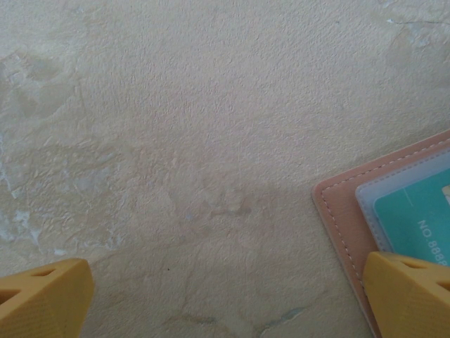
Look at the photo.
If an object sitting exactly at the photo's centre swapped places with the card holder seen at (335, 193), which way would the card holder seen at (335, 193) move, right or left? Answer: left
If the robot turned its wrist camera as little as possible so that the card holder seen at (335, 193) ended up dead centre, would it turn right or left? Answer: right
